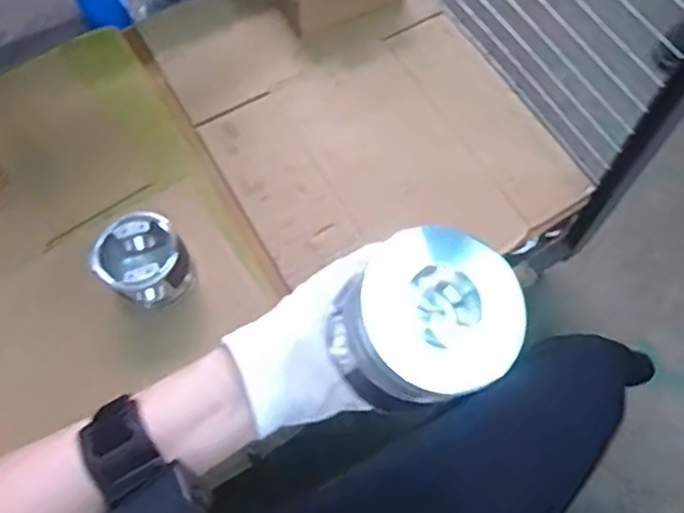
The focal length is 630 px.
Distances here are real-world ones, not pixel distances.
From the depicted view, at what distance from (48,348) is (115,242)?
0.684ft

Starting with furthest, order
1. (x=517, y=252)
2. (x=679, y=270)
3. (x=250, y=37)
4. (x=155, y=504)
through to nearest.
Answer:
(x=679, y=270) → (x=250, y=37) → (x=517, y=252) → (x=155, y=504)

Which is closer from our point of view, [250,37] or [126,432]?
[126,432]

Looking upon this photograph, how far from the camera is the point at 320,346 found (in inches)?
16.18

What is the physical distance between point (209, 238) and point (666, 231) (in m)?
0.85

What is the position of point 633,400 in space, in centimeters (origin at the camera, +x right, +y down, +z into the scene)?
(49.8, 24.5, 106.1)

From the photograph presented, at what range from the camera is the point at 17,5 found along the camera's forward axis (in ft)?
4.34

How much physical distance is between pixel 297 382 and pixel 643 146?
1.763ft

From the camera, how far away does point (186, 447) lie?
39.3 cm

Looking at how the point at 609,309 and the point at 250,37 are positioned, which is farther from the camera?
the point at 609,309

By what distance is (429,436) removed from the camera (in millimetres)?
573

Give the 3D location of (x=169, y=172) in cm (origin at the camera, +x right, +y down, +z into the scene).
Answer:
(-24.3, -12.2, 92.7)

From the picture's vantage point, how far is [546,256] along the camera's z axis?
100.1 cm

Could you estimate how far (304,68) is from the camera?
984 mm

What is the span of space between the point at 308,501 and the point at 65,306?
1.657 feet

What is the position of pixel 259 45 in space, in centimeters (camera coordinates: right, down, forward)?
(-13.0, -33.6, 100.1)

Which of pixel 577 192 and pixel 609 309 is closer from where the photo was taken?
pixel 577 192

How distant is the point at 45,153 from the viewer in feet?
3.18

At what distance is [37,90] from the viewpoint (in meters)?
0.99

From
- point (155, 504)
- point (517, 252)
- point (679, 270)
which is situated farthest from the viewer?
point (679, 270)

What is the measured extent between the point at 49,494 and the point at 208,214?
56.8 cm

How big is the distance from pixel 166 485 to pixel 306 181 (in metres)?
0.61

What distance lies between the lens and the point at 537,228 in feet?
2.88
